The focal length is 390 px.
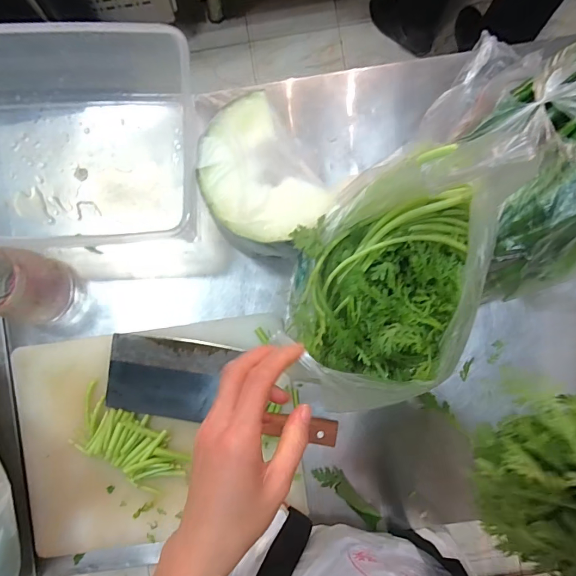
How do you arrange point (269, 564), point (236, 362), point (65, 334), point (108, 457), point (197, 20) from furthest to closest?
point (197, 20)
point (65, 334)
point (108, 457)
point (269, 564)
point (236, 362)

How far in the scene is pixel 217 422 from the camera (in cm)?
22.9

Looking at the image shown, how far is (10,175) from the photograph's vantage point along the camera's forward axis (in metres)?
0.526

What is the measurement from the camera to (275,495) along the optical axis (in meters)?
0.219

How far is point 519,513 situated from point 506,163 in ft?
0.709

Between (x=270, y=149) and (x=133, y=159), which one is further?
(x=133, y=159)

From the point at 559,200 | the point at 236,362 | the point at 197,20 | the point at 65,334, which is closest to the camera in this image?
the point at 236,362

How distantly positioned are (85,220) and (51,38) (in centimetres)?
19.0

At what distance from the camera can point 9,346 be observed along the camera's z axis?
0.503 meters

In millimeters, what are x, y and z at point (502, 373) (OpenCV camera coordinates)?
(272, 115, 497)

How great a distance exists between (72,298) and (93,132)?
0.714 ft

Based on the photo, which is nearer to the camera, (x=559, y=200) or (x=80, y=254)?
(x=559, y=200)

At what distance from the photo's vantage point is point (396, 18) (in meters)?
1.314

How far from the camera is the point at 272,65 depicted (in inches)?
55.12

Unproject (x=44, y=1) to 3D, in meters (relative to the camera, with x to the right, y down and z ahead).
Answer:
(-0.635, -0.726, 1.107)

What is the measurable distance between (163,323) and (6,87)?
347mm

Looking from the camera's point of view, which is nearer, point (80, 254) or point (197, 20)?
point (80, 254)

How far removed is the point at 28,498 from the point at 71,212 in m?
0.378

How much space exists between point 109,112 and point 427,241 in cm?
43.1

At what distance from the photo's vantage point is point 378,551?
36.7 cm

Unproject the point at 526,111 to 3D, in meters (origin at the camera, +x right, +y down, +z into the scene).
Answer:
(0.239, -0.171, 0.433)

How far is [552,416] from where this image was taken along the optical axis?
23.0cm

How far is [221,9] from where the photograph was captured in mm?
1354
